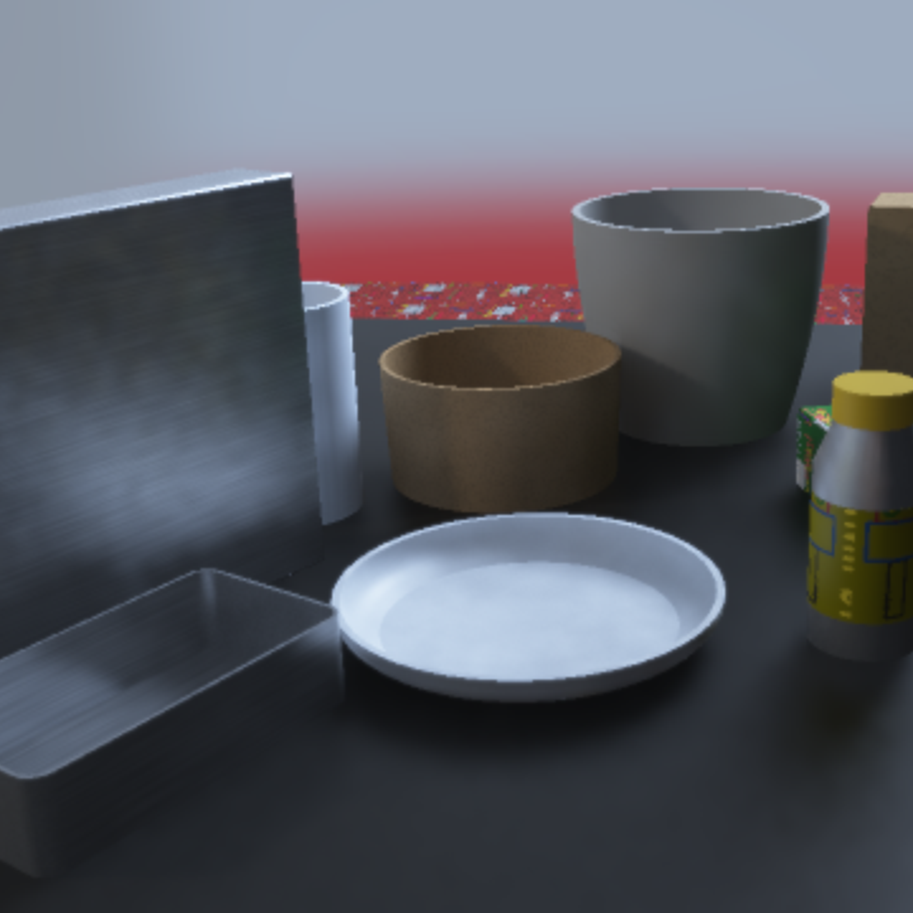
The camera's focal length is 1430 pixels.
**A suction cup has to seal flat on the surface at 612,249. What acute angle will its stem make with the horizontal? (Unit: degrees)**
2

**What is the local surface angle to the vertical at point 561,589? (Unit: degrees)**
90

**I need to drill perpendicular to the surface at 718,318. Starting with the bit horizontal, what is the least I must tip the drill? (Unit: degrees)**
7

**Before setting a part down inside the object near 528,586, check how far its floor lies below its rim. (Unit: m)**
0.016

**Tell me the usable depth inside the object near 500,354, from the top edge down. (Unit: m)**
0.057

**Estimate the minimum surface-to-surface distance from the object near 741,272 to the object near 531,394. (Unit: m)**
0.010

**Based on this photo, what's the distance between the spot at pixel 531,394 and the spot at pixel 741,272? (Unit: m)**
0.132

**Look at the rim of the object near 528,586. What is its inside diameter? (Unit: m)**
0.145

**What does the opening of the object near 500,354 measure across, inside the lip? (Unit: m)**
0.114

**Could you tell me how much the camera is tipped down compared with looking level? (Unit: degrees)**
19

